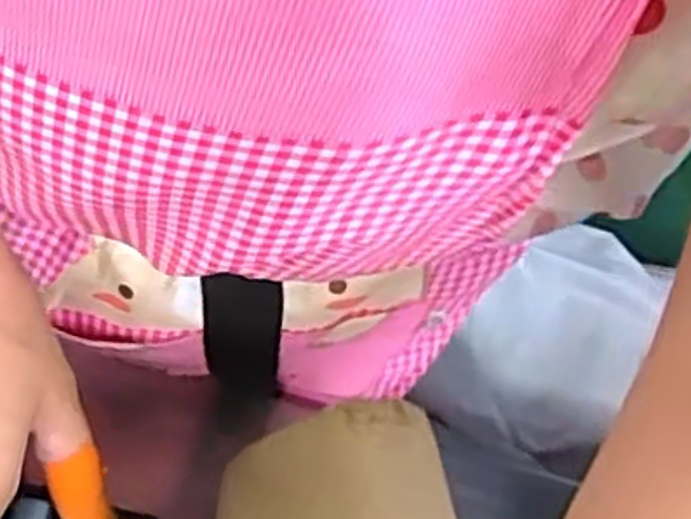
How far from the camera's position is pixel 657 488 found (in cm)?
27.4

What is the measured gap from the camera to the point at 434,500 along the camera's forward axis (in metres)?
0.390

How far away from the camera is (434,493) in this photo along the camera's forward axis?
0.391 metres

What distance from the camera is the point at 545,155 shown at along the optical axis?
9.64 inches

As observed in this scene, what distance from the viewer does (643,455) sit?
0.936ft

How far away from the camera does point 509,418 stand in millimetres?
867

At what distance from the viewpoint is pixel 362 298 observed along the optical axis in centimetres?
40.8

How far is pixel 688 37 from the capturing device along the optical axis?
212 millimetres

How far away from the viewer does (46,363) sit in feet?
1.017

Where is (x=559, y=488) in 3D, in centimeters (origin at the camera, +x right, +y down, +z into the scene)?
(14.8, 16.8, 82.4)
